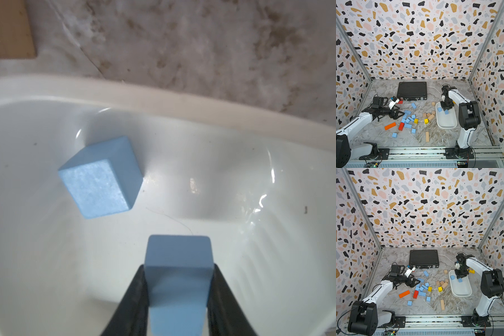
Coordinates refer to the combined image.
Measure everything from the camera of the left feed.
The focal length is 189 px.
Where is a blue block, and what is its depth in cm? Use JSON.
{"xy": [177, 288], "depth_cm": 8.3}
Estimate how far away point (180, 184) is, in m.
0.128
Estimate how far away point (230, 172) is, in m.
0.126
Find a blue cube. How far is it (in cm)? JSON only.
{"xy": [100, 177], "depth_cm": 9.2}
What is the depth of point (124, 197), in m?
0.097
